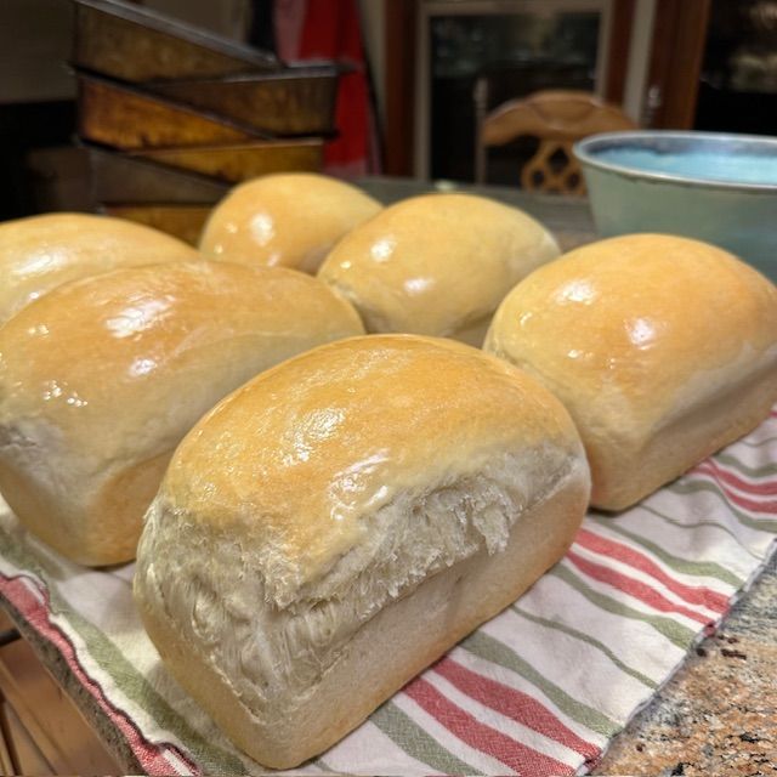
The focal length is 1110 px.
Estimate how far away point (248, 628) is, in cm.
89.4
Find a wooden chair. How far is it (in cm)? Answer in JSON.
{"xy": [551, 135], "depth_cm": 269.6}
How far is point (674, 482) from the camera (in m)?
1.258
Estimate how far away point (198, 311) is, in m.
1.157
